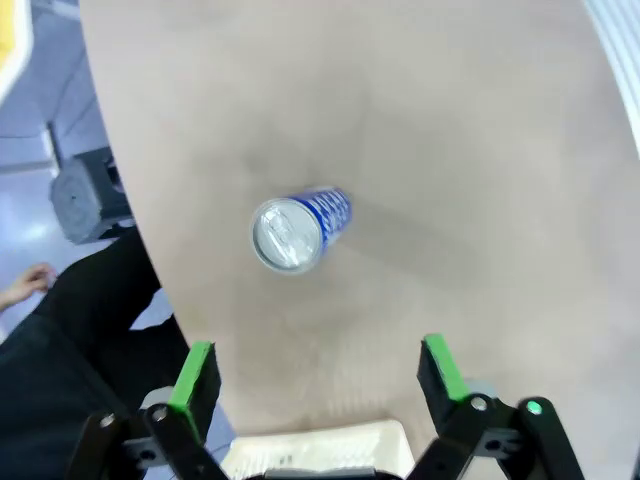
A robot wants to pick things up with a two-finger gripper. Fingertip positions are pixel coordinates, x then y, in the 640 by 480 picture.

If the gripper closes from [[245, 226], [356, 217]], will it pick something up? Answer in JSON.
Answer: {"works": true}

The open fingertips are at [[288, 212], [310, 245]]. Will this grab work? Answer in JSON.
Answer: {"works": false, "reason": "too_narrow"}

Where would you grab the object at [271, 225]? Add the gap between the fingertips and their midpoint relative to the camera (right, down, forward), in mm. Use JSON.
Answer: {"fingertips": [[273, 187], [325, 270]], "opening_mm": 75, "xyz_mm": [-15, -13, 275]}

